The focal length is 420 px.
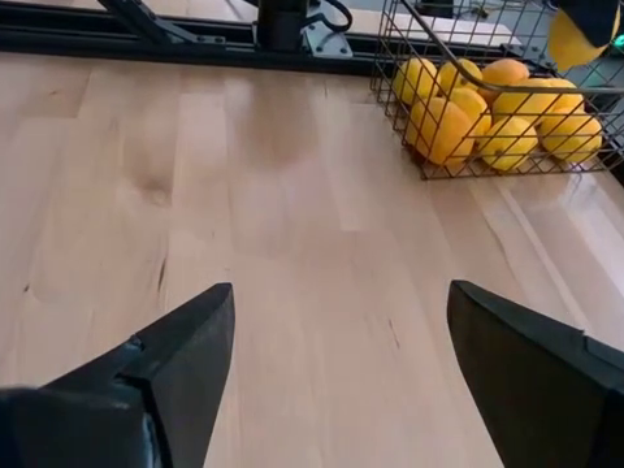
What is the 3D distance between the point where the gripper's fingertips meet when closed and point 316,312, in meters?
0.194

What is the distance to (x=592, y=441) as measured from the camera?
6.1 cm

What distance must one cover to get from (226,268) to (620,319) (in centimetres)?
31.8

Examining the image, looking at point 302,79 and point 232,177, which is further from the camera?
point 302,79

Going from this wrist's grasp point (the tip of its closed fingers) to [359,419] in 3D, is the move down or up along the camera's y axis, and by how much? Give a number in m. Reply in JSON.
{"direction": "down", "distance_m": 0.094}

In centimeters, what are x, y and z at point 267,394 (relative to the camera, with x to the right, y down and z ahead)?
(-2.8, 9.7, 25.5)

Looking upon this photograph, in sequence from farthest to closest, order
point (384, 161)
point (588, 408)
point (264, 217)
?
point (384, 161) > point (264, 217) > point (588, 408)

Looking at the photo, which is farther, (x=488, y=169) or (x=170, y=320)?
(x=488, y=169)

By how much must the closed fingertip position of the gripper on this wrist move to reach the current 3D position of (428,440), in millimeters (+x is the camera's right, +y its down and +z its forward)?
(63, 106, 145)

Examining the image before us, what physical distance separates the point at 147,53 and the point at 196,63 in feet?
0.177

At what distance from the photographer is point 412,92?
1.495 feet

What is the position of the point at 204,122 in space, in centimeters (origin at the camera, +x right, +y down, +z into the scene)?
(-10.7, -11.1, 41.6)

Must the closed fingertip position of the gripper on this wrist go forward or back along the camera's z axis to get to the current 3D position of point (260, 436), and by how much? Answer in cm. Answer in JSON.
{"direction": "forward", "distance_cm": 12.9}

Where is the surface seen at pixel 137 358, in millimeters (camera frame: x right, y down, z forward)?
(-28, 20, 66)

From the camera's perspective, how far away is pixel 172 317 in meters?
0.083

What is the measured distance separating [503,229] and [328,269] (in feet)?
0.588

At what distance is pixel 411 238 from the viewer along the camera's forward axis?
36.4cm

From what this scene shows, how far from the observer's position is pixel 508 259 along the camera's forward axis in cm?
36.9

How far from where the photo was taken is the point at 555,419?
0.068 m

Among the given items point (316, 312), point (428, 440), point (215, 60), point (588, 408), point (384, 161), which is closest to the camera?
point (588, 408)

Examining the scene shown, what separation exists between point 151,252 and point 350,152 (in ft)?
0.714

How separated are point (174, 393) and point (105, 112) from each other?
0.403 metres

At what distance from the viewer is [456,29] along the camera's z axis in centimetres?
64.1

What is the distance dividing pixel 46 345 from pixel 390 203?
288 mm

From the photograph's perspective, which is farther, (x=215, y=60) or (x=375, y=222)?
(x=215, y=60)

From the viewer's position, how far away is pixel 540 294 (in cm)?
34.8

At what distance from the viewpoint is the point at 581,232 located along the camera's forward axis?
410mm
